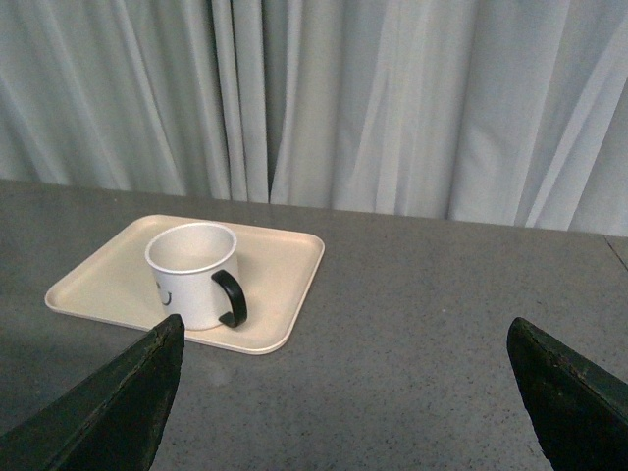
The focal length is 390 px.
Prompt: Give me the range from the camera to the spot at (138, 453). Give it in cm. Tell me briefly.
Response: Close to 7.9 centimetres.

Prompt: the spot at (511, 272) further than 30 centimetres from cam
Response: yes

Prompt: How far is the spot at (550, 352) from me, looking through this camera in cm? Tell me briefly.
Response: 8.3 centimetres.

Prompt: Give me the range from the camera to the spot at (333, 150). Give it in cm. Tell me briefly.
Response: Its depth is about 61.1 centimetres.

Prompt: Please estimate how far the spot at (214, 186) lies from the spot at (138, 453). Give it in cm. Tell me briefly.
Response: Around 64.2 centimetres, point to point.

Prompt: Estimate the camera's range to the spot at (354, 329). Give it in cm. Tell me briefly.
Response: 42.5 centimetres, roughly.

